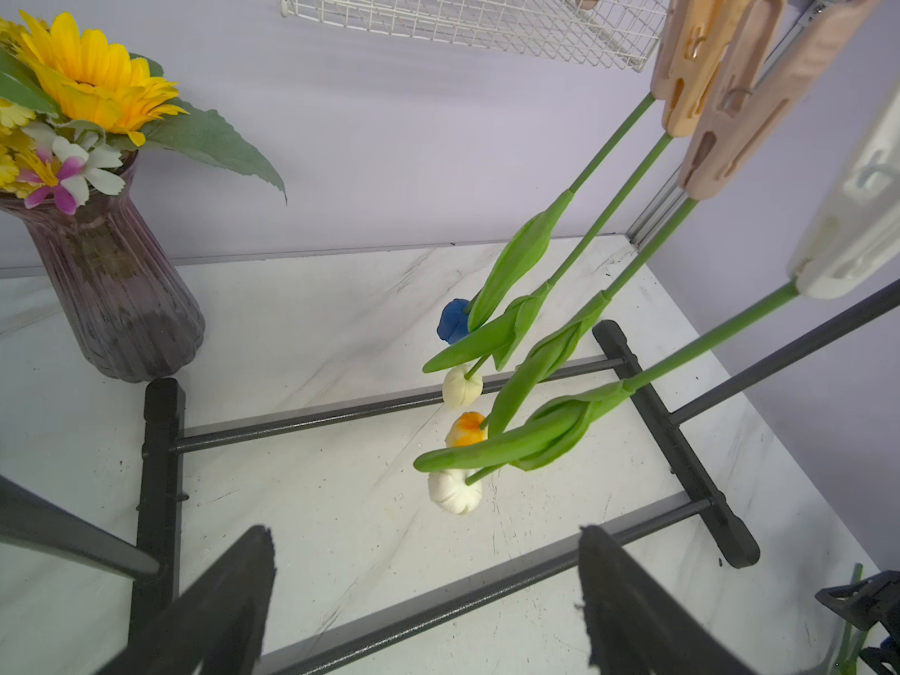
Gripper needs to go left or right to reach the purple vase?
Left.
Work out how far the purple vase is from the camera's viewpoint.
32.9 cm.
